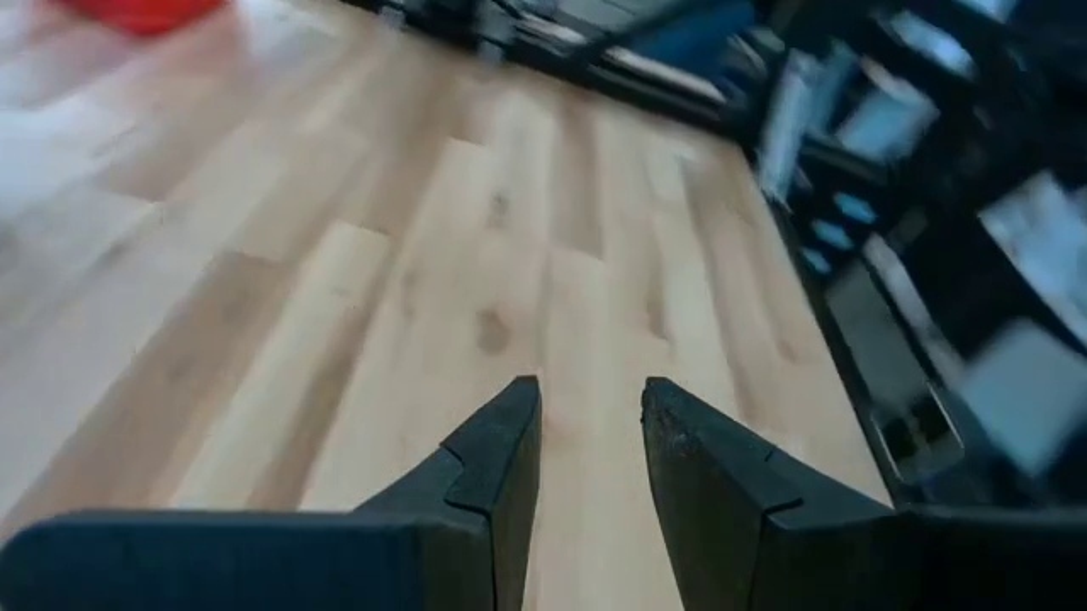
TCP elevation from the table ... 5.8 in
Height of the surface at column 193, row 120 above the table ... 0.0 in
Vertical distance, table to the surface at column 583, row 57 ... 1.2 in
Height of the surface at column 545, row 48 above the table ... 1.0 in
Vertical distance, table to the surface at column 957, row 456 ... 1.9 in
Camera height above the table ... 9.0 in
